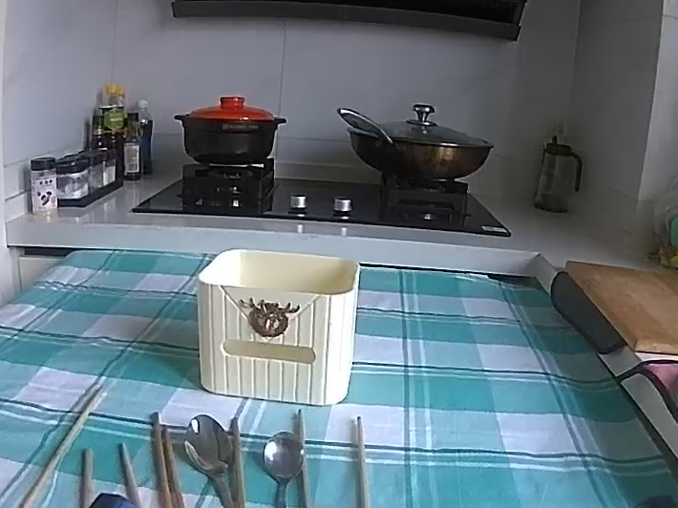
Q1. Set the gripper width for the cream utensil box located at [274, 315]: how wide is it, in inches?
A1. 6 in

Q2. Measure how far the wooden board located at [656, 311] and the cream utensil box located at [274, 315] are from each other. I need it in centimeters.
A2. 52 cm

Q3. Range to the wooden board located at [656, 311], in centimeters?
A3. 76 cm

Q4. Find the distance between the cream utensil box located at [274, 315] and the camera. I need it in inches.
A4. 23 in

